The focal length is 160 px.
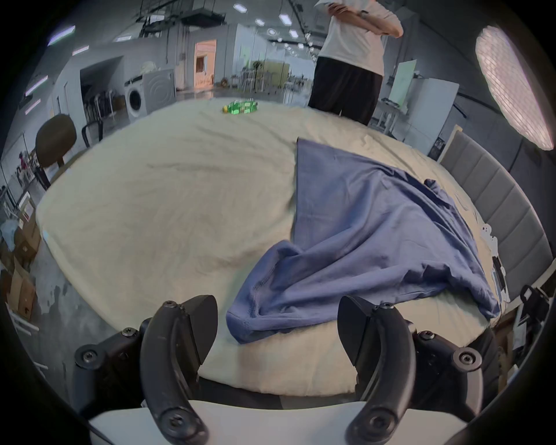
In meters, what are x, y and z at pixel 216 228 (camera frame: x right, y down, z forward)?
(-0.078, 0.006, 0.200)

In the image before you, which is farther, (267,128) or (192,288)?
(267,128)

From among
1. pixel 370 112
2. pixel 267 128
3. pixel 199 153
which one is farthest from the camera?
pixel 370 112

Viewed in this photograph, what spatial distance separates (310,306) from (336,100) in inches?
41.25

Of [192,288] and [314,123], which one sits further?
[314,123]

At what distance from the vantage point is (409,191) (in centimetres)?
33.4

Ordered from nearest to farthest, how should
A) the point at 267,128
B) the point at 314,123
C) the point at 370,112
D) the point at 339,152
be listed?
the point at 339,152 → the point at 267,128 → the point at 314,123 → the point at 370,112

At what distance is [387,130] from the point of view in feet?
9.60

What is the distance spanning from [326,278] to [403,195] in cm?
33.1

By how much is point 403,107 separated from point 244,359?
14.041 ft

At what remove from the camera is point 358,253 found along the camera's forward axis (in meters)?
0.19

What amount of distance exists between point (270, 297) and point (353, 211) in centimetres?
17.9

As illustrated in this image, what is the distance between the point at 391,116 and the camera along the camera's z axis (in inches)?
104.45

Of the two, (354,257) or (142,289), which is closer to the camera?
(142,289)

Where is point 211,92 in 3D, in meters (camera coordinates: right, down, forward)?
(-2.138, -4.215, 3.934)

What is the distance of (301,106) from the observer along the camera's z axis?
2.721 feet

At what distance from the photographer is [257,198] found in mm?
242

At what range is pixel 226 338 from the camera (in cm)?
12.6

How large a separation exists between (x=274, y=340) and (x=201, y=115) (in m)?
0.73

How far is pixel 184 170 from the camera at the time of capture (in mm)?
270

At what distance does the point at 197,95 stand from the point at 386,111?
5076 mm

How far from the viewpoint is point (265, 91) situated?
4194 millimetres

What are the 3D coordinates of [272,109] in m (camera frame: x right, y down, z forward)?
(-0.030, -0.544, 0.667)
